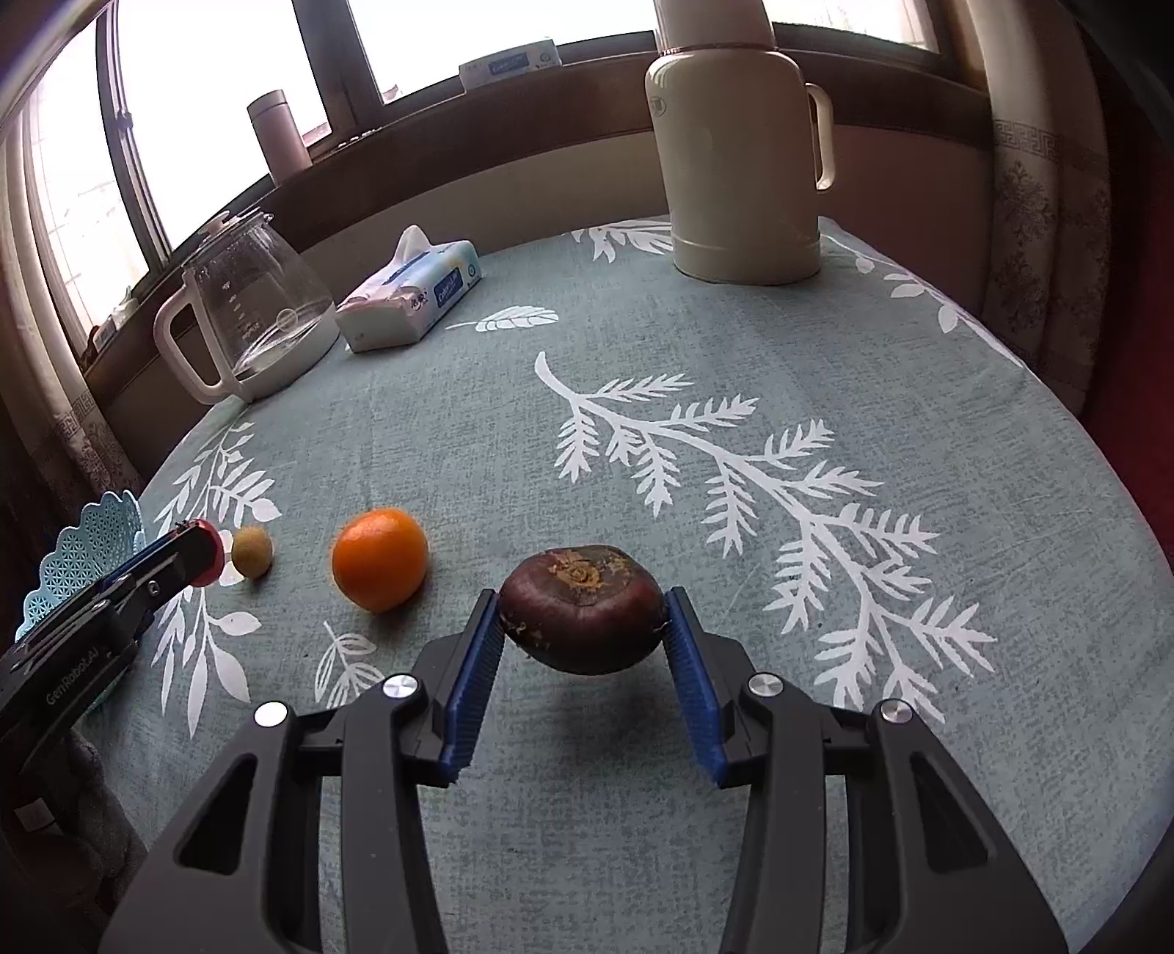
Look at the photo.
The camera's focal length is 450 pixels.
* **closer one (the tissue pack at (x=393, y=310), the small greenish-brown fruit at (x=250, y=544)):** small greenish-brown fruit
